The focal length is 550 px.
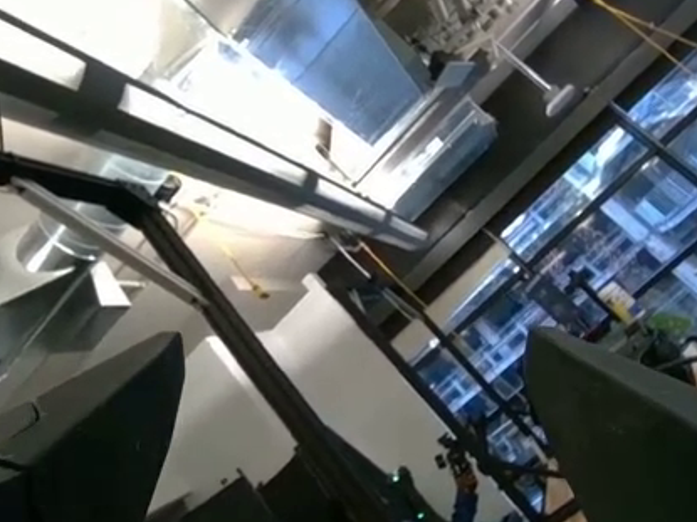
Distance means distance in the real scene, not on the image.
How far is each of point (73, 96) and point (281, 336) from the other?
3.837 metres

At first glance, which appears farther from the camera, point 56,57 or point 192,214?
point 192,214

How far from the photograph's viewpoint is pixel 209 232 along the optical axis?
358.9 cm

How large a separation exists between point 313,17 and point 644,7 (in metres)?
3.573

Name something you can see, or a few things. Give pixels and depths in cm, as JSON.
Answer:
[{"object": "ceiling", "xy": [259, 234], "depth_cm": 409.9}]

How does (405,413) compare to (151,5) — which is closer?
(151,5)

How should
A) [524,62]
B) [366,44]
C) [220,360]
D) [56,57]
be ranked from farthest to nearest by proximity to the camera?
[524,62]
[220,360]
[366,44]
[56,57]

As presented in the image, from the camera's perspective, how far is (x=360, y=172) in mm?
3626

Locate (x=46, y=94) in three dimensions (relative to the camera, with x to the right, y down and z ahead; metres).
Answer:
(-0.654, -0.360, 1.141)

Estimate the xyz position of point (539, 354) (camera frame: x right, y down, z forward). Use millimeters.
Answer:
(36, 18, 104)

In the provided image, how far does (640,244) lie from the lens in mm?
4247

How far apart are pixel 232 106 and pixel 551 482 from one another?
182.3 centimetres

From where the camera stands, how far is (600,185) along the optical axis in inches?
175.92

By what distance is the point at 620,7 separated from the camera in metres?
4.489

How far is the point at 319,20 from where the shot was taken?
206.9 cm

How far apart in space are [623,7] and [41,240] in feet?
15.062

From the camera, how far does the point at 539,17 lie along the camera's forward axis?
4.302 metres

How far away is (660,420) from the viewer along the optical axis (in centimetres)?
7.4
